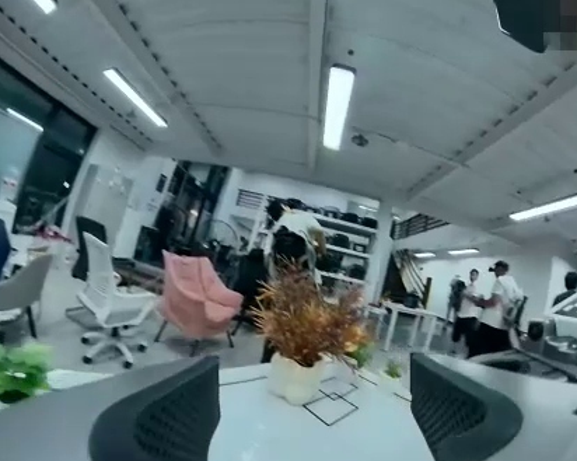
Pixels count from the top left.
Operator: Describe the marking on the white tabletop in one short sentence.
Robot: It has dark outlines of overlapping diamond-like squares.
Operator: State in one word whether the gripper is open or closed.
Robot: Open
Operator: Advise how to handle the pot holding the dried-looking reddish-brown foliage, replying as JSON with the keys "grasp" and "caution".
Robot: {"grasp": "hold the pot by its sides", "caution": "keep it upright and avoid crushing the foliage"}
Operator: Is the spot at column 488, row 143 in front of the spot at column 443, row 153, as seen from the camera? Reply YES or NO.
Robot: YES
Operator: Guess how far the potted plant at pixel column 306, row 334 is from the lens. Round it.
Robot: 0.3 m
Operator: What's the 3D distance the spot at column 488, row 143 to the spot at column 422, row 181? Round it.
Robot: 1.4 m
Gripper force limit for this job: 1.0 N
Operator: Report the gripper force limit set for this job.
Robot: 1.0 N
